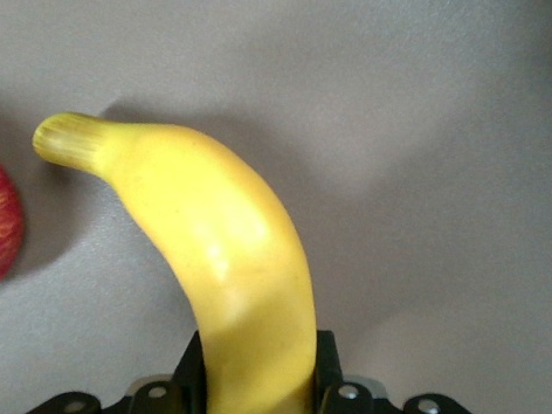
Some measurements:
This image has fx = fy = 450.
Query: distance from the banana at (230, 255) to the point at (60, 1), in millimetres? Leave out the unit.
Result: 115
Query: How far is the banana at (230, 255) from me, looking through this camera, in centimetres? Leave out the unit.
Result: 13.0
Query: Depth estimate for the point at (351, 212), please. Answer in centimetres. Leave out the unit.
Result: 17.6
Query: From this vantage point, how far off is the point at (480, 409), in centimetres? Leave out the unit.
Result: 19.1
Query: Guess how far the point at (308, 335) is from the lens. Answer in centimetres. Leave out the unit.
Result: 13.8
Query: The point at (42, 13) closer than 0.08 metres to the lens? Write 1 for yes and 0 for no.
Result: 0
